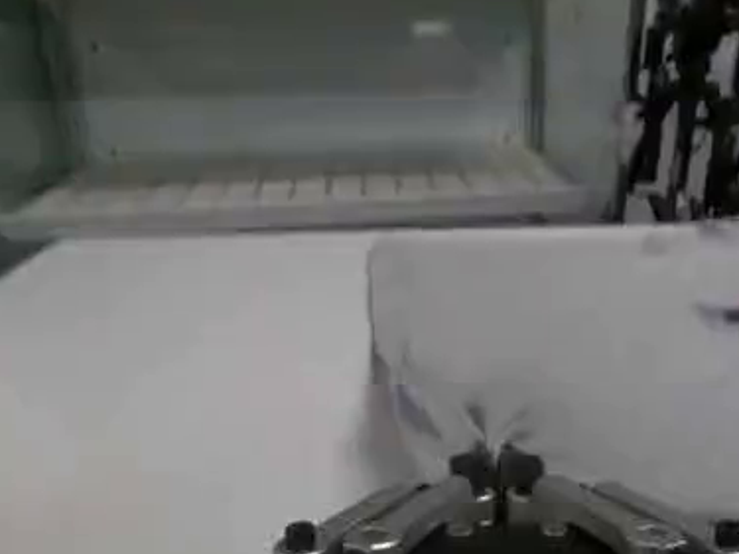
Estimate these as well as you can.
The distance from the camera to the point at (736,198) is 114 cm.
When the point at (475,2) and the point at (146,501) are compared by camera distance, the farther is the point at (475,2).
From where the picture was taken, the point at (466,156) is about 129 cm away.
The point at (460,190) appears at a camera distance of 111 cm.
The point at (647,133) has a depth from the camera of 129 cm.
The point at (0,42) sits 119 cm from the camera.
